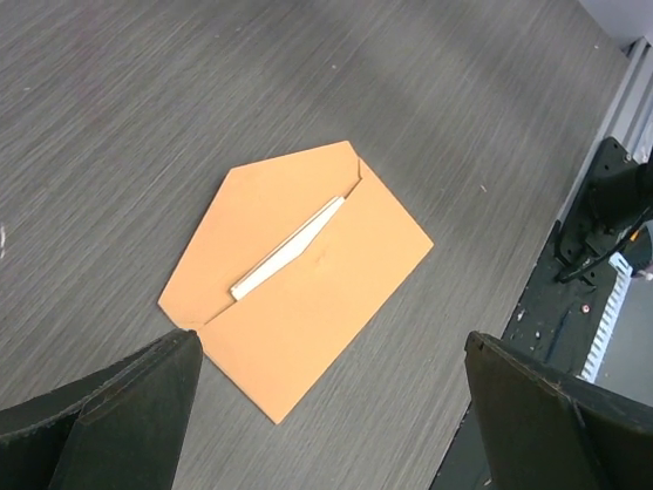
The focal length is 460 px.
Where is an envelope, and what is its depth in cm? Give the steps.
Position in the image: (274, 339)
Edges: (214, 198), (363, 327)
Apparent span = √((363 - 214)² + (327 - 198)²) = 197 px
True span ≈ 16.0 cm
Depth = focal length × true span / apparent span = 460 × 16.0 / 197 = 37.4 cm
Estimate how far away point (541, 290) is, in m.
0.487
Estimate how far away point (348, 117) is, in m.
0.428
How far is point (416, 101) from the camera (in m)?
0.465
